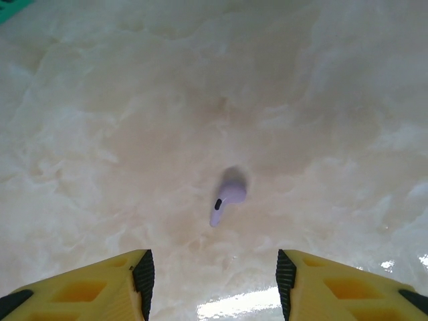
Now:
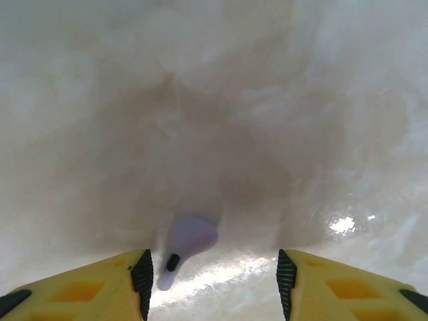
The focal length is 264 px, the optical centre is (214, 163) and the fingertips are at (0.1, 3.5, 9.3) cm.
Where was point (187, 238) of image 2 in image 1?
[228, 195]
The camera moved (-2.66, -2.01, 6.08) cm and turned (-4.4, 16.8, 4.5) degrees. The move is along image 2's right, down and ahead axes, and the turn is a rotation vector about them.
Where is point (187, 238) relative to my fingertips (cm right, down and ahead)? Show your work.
Same point in image 1: (228, 195)
Lens distortion: small
With the camera's turn undone = (228, 195) rotated by (4.4, -16.8, -4.5) degrees = (151, 177)
Parallax in y = 177 − 238 = -61 px
Pixels from centre = 177 − 163 = 14 px
Depth = (focal length × move down − pixels from centre × move ahead) / parallax = (264 × (-2.01) − 14 × 6.08) / (-61) = (-530.64 − 85.12) / (-61) = -615.76 / (-61) = 10.1 cm
Right of the camera = (x − centre x) × depth / focal length = (187 − 214) × 10.1 / 264 = -1.0 cm
Down from the camera = (y − centre y) × depth / focal length = (238 − 163) × 10.1 / 264 = 2.9 cm
From the fingertips = (right, down, depth) − fingertips = (-1.0, 2.9, 10.1) − (0.1, 3.5, 9.3) = (-1.1, -0.6, 0.8) cm
Is that point where the fingertips would close? maybe
